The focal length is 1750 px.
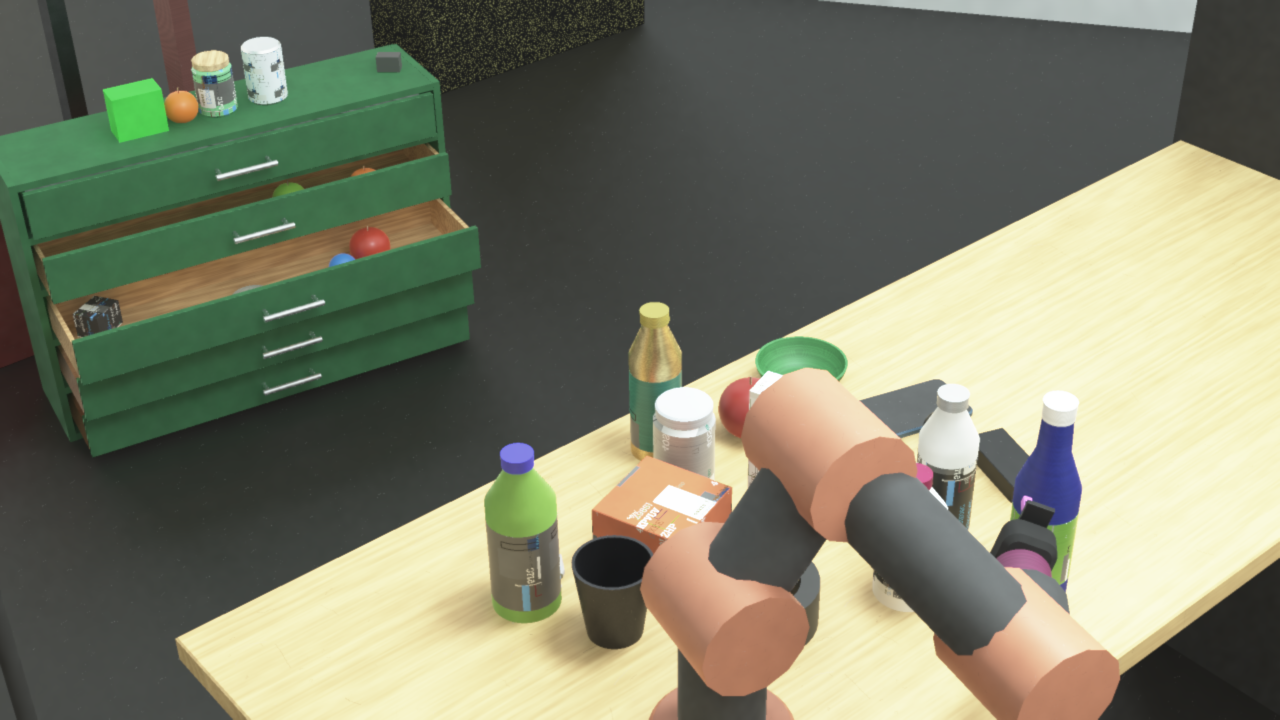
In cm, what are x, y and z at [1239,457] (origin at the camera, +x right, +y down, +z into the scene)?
(63.2, 10.3, 184.1)

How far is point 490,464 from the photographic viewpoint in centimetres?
327.3

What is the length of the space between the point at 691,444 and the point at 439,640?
320 millimetres

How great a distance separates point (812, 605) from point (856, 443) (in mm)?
331

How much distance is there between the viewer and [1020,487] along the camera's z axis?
1.577 metres

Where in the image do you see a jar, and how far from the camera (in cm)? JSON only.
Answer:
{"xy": [685, 431], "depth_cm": 174.5}

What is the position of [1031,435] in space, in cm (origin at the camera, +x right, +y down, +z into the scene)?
(42.1, 8.1, 187.9)

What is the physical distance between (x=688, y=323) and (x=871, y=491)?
7.693 feet

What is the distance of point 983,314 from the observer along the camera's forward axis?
6.829 ft

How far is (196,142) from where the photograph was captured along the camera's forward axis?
3.185m

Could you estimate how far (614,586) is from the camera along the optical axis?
5.390 feet

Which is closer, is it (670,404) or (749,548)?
(749,548)

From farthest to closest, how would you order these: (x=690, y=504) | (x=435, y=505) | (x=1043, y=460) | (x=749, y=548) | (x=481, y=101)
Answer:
(x=481, y=101), (x=435, y=505), (x=690, y=504), (x=1043, y=460), (x=749, y=548)

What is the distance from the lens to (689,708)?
1439 millimetres

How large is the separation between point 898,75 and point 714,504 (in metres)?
3.174

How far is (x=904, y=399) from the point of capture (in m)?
1.924

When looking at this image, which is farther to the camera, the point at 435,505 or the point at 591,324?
the point at 591,324

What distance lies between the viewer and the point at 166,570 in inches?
119.51
